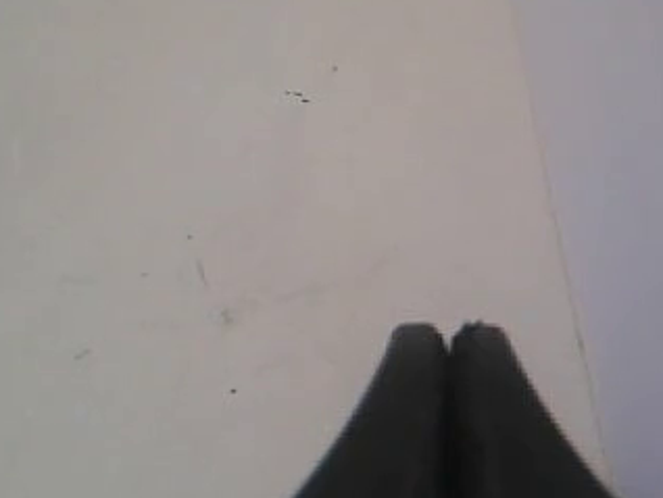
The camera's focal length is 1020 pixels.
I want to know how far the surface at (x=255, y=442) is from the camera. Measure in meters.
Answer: 0.240
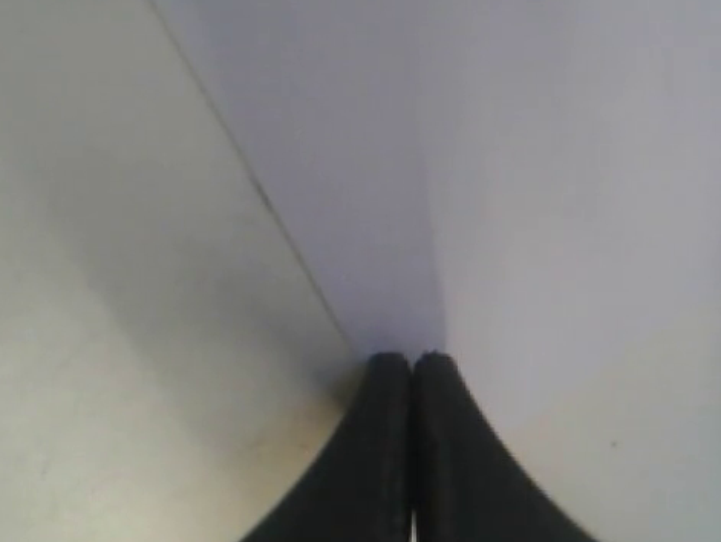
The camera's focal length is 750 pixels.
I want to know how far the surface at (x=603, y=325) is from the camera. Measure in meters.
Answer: 0.138
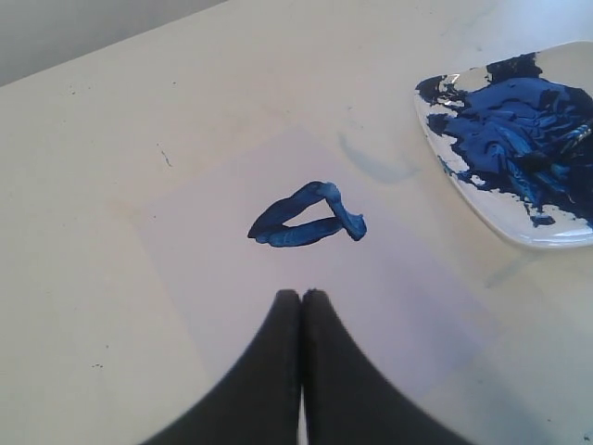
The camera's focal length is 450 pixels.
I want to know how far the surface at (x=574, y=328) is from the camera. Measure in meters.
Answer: 0.344
